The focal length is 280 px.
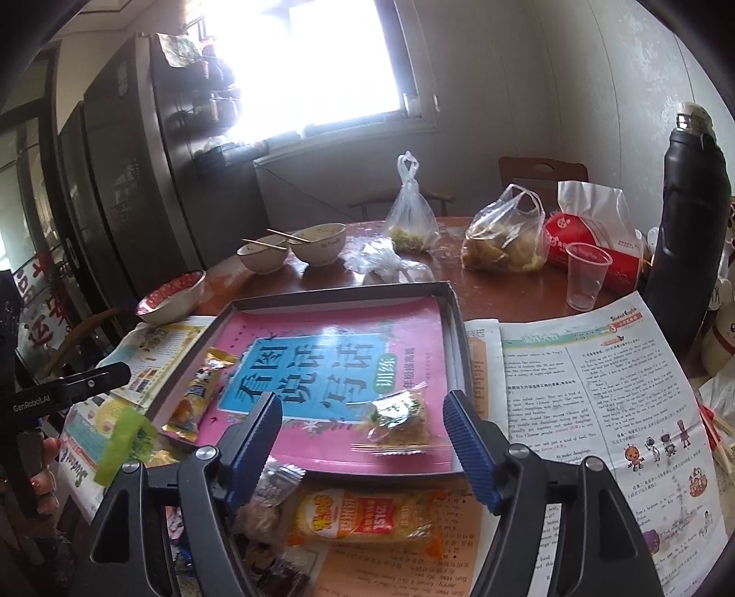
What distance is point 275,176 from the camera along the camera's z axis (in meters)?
1.25

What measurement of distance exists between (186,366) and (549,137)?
5.082ft

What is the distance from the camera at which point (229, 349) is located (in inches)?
13.04

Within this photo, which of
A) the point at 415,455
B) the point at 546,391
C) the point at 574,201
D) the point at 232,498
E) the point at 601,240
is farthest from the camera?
the point at 574,201

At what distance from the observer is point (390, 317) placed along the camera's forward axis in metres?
0.33

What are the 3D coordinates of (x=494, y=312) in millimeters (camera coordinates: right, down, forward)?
(159, -10, 322)

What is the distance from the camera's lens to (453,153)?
3.520 feet

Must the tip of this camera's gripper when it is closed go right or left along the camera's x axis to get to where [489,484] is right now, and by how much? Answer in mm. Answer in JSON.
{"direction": "right", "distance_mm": 36}

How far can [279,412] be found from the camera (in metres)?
0.11

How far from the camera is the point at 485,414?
20.9cm

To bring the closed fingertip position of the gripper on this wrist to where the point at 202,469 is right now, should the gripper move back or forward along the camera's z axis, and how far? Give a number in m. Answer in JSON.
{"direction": "back", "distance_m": 0.066}

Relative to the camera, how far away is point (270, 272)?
0.55 metres

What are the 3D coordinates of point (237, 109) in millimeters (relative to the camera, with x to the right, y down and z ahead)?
(-522, -865, 826)

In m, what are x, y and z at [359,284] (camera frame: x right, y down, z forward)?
(-0.009, -0.058, 0.446)

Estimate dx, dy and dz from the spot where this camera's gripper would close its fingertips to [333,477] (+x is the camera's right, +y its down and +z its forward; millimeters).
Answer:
(-21, 62, 29)

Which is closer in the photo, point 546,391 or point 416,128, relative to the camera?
point 546,391

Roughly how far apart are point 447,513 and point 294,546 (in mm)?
105

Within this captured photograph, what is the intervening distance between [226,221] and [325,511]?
119.7cm

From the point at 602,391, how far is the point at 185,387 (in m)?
0.45

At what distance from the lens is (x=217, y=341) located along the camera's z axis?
34.1 cm

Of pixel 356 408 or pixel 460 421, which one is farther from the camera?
pixel 356 408

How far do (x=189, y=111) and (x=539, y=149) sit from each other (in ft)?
4.95

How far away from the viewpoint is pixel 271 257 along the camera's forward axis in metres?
0.52

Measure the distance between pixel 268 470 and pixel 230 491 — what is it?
0.10m

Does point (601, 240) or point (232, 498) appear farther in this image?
point (601, 240)

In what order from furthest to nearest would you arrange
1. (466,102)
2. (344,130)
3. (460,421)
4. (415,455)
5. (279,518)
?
(344,130)
(466,102)
(415,455)
(279,518)
(460,421)

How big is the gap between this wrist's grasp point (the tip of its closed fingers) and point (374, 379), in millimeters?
129
